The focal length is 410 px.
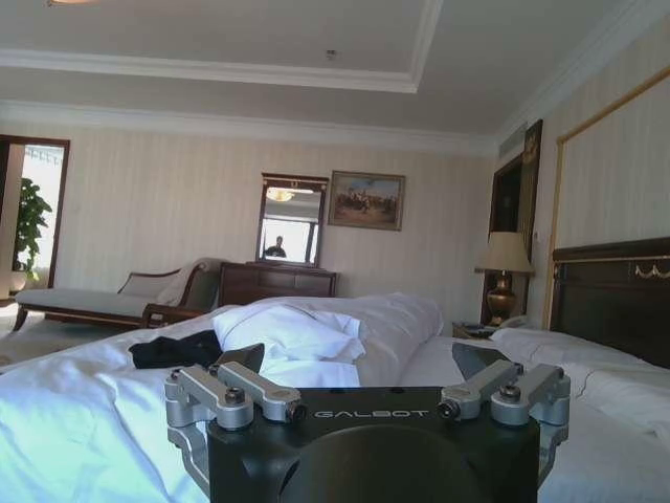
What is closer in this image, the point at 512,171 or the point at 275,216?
the point at 512,171

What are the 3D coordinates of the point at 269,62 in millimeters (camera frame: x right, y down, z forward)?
(-565, -1657, 3510)

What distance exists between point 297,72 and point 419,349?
2697 mm

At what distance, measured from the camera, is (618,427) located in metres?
1.137

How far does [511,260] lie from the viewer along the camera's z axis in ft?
9.894

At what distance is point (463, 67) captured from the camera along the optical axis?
307.2 centimetres

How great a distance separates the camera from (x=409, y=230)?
14.747 ft

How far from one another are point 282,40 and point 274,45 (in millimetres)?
119

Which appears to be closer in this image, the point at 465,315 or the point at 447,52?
the point at 447,52

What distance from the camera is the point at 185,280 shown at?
12.879 ft

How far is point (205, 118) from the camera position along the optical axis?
4.668m

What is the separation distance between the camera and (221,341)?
1.229 m

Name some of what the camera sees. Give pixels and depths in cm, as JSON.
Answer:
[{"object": "duvet", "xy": [64, 408], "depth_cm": 90.1}, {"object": "T-shirt", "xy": [177, 349], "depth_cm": 117.3}]

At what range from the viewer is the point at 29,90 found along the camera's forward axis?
14.262 feet

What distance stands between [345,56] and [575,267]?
91.10 inches

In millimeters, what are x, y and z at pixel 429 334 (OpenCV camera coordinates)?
(515, 429, 2262)

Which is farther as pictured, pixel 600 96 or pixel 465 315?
pixel 465 315

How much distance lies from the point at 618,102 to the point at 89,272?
5.108 meters
